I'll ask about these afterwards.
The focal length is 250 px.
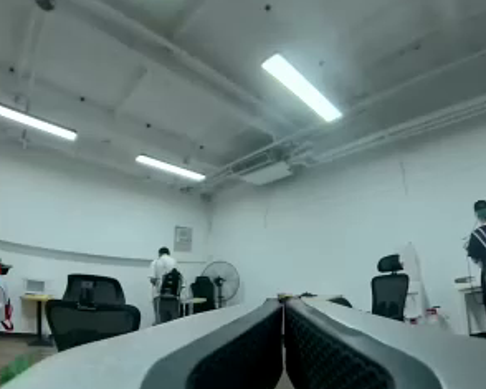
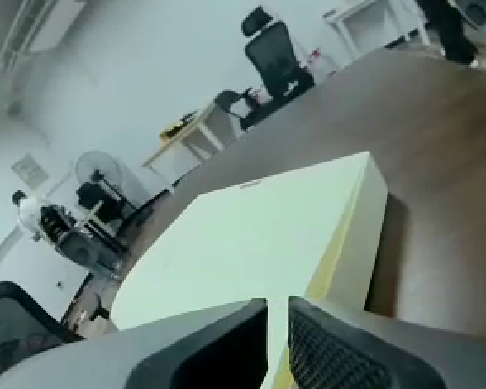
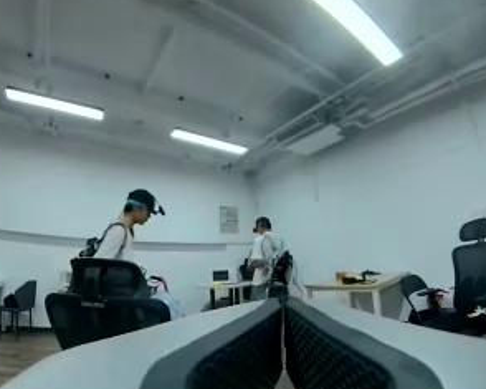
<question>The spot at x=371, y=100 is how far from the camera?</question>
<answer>305 centimetres</answer>
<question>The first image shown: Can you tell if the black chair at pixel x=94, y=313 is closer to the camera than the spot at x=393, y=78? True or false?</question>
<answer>true</answer>
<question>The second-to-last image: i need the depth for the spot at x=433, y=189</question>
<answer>19 centimetres</answer>
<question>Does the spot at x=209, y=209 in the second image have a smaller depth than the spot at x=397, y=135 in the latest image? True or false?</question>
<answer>true</answer>
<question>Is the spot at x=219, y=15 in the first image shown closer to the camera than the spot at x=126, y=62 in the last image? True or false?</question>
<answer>true</answer>
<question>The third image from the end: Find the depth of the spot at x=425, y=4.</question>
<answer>186 centimetres</answer>
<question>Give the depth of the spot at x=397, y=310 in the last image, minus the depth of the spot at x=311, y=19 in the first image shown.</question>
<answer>53 centimetres</answer>
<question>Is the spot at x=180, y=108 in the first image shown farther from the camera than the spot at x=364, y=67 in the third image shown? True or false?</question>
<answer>true</answer>
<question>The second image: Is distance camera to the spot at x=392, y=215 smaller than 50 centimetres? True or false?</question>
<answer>true</answer>
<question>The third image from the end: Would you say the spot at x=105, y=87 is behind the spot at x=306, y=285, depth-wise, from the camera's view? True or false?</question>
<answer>false</answer>
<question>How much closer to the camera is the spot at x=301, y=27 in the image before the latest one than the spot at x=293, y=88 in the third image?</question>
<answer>90 centimetres</answer>
